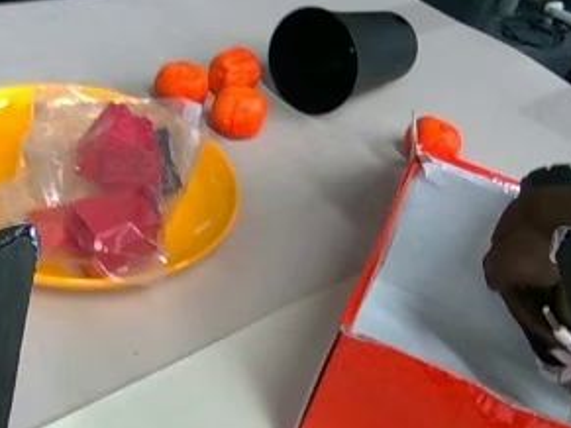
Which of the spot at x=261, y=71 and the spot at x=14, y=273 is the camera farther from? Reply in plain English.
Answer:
Of the spot at x=261, y=71 and the spot at x=14, y=273, the more remote from the camera is the spot at x=261, y=71.
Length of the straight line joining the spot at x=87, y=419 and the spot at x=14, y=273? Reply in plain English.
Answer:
The real-world distance between the spot at x=87, y=419 and the spot at x=14, y=273 is approximately 239 millimeters.
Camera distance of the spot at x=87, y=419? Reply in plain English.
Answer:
Relative to the camera, the spot at x=87, y=419 sits at a depth of 315 millimeters.
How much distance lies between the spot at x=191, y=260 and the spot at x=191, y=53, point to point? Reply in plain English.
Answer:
Between the spot at x=191, y=260 and the spot at x=191, y=53, the distance is 260 millimeters.
